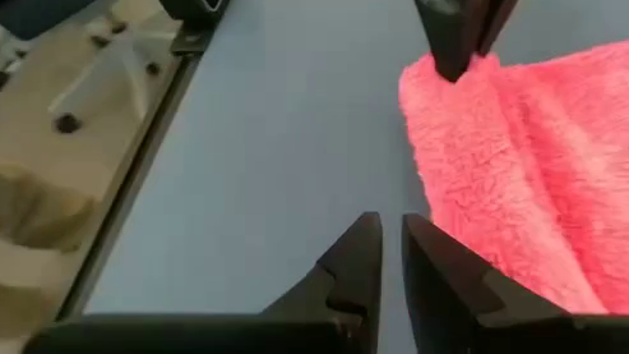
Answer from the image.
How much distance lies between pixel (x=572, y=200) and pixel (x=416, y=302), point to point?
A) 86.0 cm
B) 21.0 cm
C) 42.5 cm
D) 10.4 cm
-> D
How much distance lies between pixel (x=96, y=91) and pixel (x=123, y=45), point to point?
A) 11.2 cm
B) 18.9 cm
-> B
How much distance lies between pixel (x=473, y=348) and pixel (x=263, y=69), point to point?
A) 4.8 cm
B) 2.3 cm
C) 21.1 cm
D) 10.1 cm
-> C
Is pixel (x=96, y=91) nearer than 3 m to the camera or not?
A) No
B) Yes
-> B
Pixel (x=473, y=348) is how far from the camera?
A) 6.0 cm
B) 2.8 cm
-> A
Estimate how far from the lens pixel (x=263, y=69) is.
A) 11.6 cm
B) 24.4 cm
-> B
